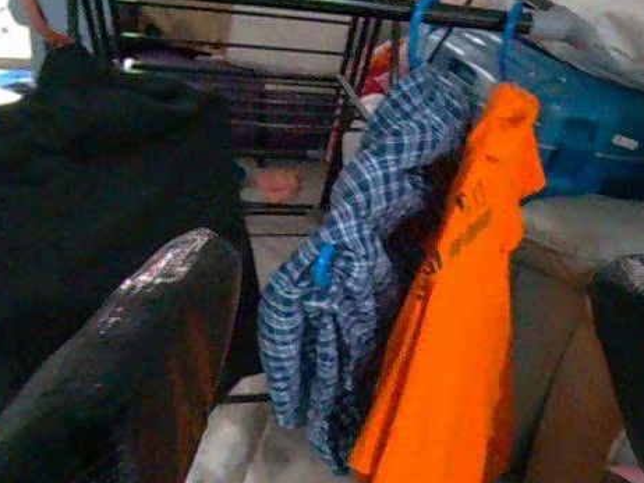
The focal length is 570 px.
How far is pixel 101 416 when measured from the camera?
61mm

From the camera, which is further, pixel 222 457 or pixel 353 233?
pixel 222 457

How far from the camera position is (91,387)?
0.06m

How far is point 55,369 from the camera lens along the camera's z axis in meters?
0.07

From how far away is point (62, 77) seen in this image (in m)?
0.39

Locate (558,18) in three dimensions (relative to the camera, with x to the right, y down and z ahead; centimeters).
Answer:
(20.3, -19.2, 47.6)

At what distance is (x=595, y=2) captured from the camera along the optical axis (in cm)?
82.2

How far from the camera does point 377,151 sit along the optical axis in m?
0.43

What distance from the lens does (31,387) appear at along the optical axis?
0.07 meters

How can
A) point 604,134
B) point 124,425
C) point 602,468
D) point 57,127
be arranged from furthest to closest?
point 604,134 → point 602,468 → point 57,127 → point 124,425

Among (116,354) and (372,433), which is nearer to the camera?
(116,354)

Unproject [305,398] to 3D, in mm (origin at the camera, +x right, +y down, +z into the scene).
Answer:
(-13, 133, 479)

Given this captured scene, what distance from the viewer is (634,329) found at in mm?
84

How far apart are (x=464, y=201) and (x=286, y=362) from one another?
0.19m

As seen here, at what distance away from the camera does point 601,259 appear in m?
0.65

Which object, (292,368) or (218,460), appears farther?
(218,460)

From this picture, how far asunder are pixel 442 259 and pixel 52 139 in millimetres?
276

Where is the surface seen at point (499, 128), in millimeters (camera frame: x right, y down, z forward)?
(139, -89, 436)

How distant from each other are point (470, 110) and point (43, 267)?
0.33m

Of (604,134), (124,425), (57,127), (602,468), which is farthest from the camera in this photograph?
(604,134)

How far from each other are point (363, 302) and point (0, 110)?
0.897ft

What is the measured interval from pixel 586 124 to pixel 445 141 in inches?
17.18

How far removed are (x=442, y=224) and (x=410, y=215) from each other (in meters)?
0.03
